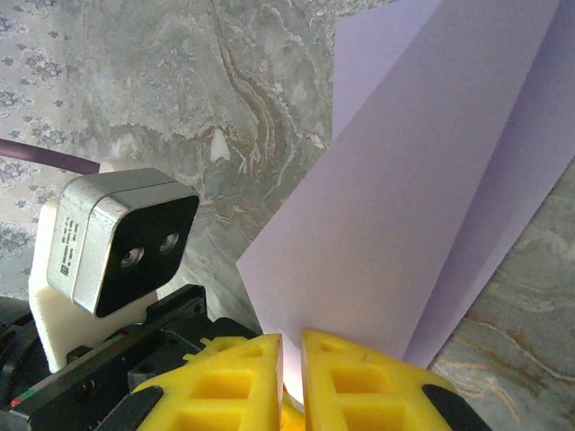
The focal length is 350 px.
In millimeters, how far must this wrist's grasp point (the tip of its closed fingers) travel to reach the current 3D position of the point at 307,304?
12

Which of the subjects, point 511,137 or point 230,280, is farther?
point 230,280

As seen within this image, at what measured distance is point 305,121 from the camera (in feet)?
0.45

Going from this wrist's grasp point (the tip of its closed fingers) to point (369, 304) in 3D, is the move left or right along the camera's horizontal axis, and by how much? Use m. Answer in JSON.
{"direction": "right", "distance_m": 0.020}

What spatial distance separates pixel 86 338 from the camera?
0.438ft

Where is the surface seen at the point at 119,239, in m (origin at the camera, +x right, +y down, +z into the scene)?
(-0.049, 0.007, 0.101)

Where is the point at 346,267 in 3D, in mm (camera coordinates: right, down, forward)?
(15, 14, 93)

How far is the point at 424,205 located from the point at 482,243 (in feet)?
0.06

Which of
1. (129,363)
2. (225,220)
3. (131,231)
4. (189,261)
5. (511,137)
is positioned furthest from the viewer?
(189,261)

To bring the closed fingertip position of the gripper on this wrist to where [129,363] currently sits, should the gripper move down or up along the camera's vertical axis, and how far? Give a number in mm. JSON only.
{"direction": "down", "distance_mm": 19}

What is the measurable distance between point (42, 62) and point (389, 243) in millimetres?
725

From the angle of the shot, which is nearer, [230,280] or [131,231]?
[131,231]

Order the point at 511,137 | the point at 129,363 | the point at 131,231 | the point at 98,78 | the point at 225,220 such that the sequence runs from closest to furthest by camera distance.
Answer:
the point at 511,137 → the point at 131,231 → the point at 129,363 → the point at 225,220 → the point at 98,78

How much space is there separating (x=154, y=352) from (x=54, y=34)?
2.274 ft

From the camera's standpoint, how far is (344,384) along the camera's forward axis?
0.07 metres

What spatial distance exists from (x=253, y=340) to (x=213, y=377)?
0.050 ft

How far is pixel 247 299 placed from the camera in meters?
0.18

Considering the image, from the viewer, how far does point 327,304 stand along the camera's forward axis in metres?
0.09

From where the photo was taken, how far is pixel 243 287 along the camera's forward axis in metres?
0.18

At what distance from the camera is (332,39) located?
0.12m

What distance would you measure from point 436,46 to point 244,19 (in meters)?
0.11

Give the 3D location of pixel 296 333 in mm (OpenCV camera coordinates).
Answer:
(2, 32, 96)

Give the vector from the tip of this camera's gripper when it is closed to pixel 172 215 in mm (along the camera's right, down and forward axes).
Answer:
(-41, -35, 28)

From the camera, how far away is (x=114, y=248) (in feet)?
0.33

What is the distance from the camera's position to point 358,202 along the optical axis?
0.309 feet

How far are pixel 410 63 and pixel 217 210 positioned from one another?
0.440 ft

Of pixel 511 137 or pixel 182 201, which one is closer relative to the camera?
pixel 511 137
